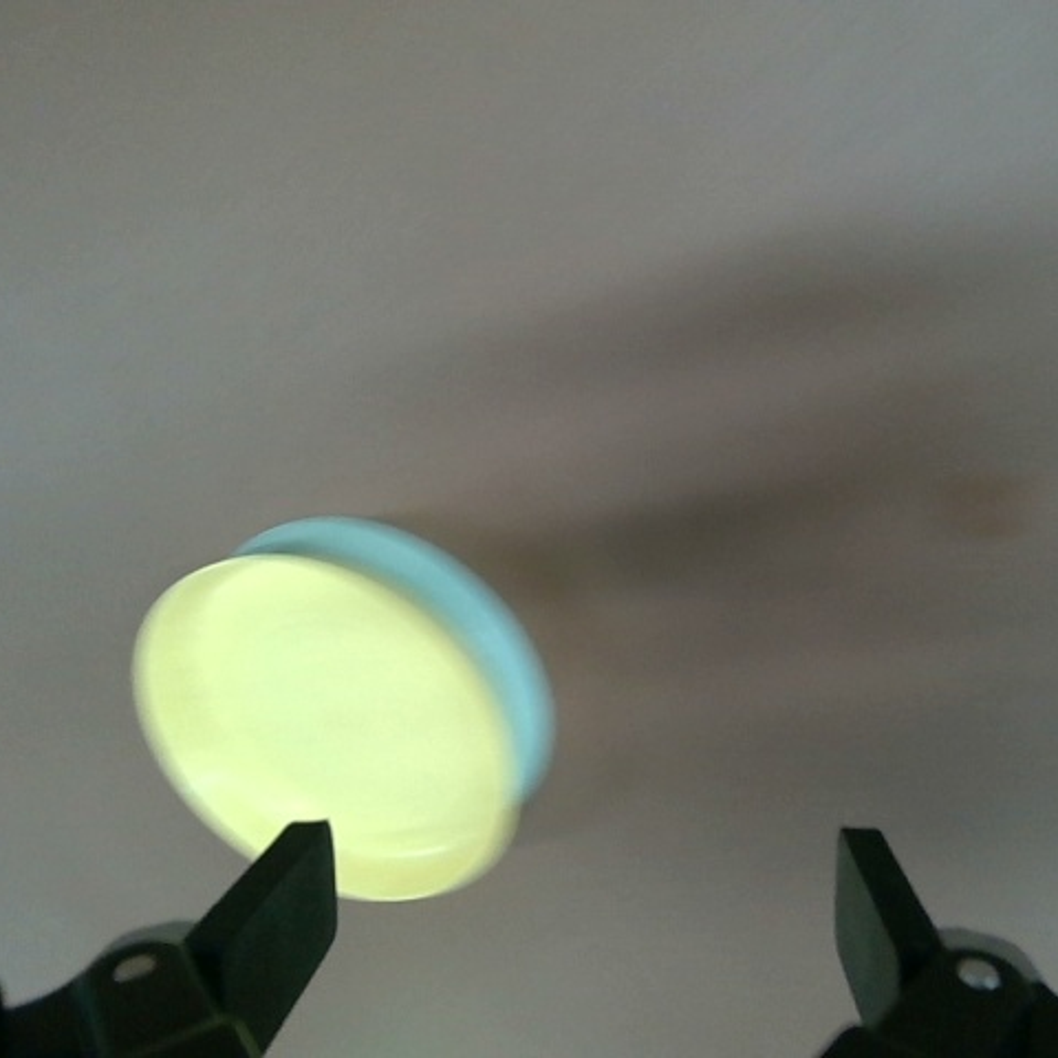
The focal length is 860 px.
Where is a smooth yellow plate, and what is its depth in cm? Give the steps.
Pixel: (298, 693)
Endpoints: (136, 645), (512, 799)
Apparent size = √((512 − 136)² + (799 − 645)²) = 406 px
Real size ≈ 18.4 cm
Depth = focal length × real size ÷ apparent size = 860 × 18.4 ÷ 406 = 39.0 cm
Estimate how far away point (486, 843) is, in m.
0.372
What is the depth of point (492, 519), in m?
0.363
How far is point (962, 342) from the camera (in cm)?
29.1
